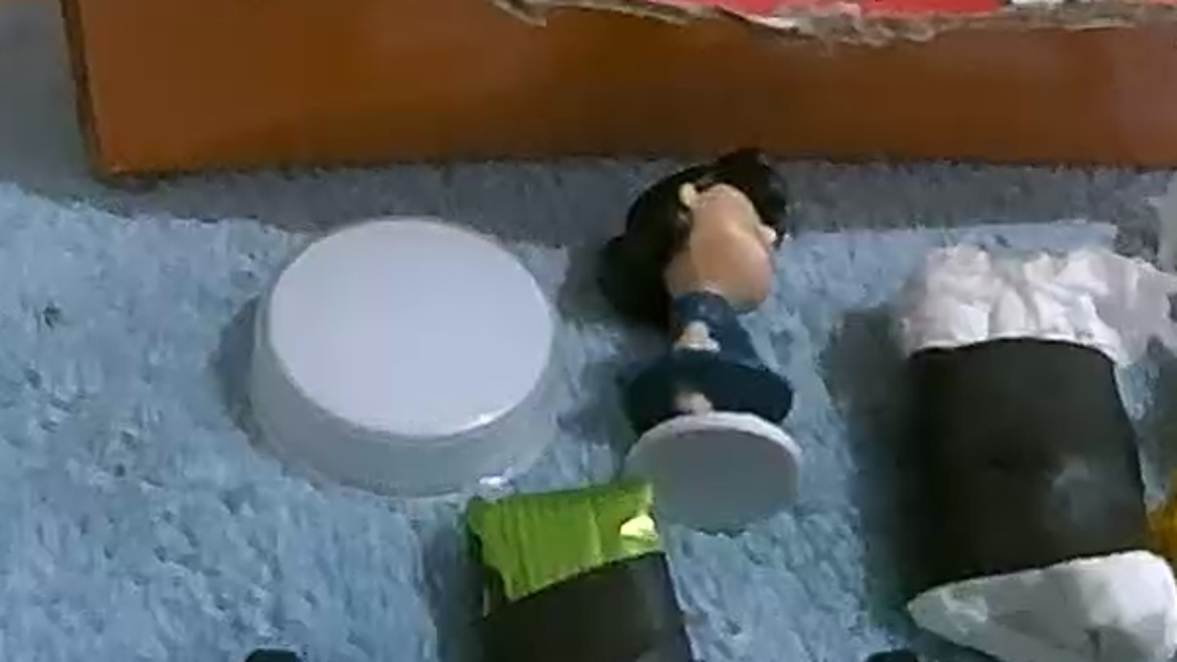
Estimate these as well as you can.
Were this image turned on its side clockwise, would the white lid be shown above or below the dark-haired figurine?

above

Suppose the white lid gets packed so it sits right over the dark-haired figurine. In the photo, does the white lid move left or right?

right

